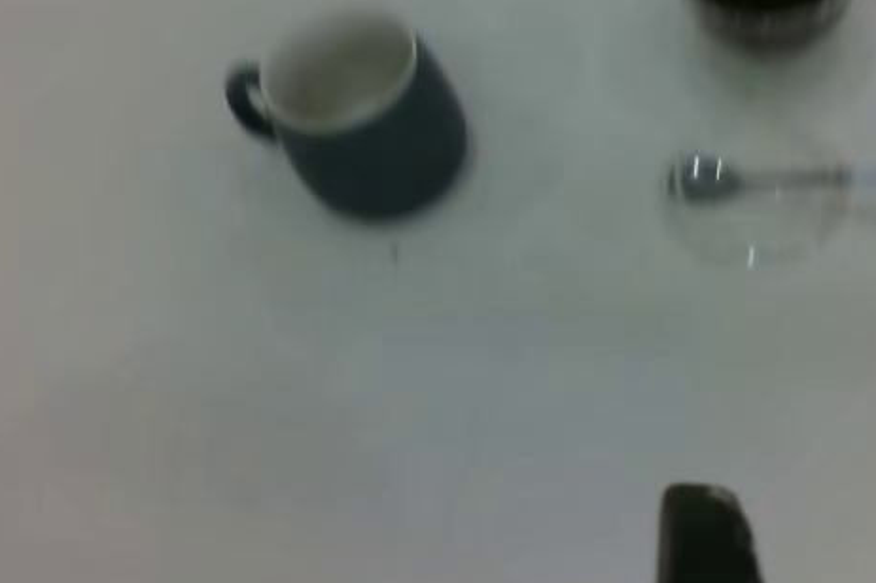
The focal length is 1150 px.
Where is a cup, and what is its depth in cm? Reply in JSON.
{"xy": [358, 103], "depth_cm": 59.0}
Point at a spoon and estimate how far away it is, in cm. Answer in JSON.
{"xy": [702, 178], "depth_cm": 57.4}
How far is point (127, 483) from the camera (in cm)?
56.7
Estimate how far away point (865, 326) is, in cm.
51.8
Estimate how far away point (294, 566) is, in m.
0.525
